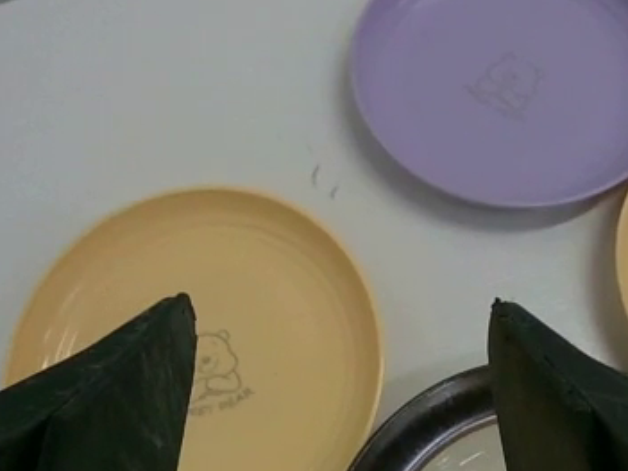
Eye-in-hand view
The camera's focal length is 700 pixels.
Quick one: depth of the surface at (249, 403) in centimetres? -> 37.5 cm.
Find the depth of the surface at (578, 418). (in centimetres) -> 8.5 cm.
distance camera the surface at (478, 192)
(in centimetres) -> 39.7 cm.
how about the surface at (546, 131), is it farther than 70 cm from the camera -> Nope.
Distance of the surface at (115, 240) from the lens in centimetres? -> 40.9 cm.
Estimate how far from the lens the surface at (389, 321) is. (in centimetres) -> 38.5 cm.
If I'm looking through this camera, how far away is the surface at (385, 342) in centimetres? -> 35.7 cm.
